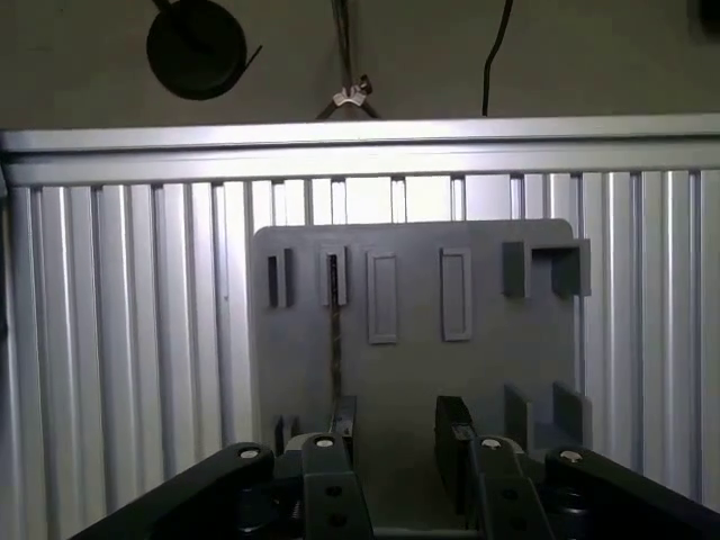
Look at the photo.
[INFO] farthest of the point at <260, 100> and the point at <88, 486>: the point at <260, 100>
[INFO] the point at <207, 439> depth: 29.5 cm
[INFO] lens-to-point at <498, 353> distance: 28.8 cm
[INFO] camera range to the point at <596, 335>: 29.7 cm
[INFO] 3D dist the point at <676, 421> to the point at <260, 100>: 103.6 cm
[INFO] sensor-to-point at <655, 215> distance: 29.4 cm
[INFO] the point at <676, 421> camera depth: 29.9 cm
